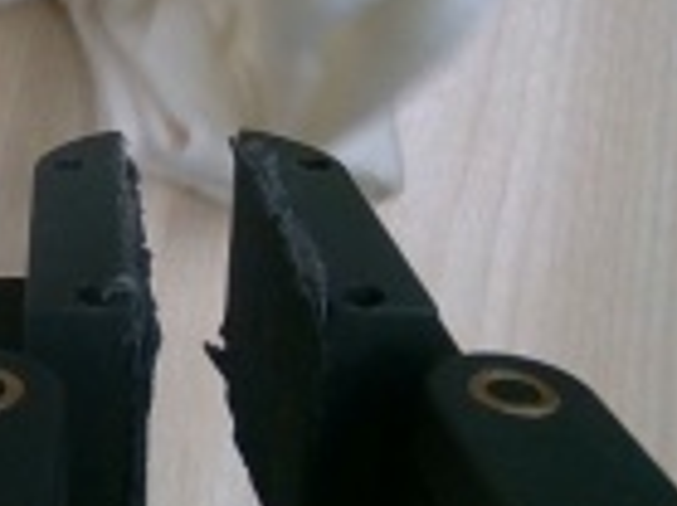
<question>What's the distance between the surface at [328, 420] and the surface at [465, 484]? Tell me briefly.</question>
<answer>distance from the surface at [328, 420] to the surface at [465, 484] is roughly 0.5 inches</answer>
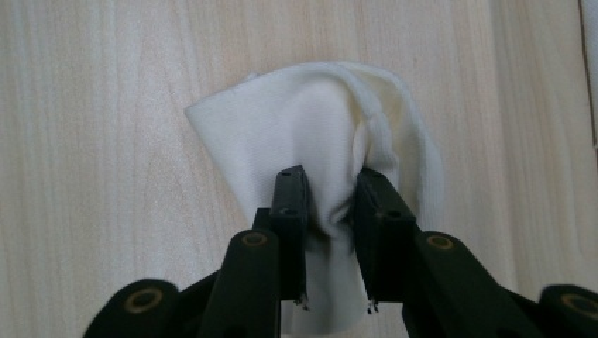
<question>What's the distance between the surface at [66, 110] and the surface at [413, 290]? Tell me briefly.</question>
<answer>distance from the surface at [66, 110] to the surface at [413, 290] is roughly 5.0 inches</answer>
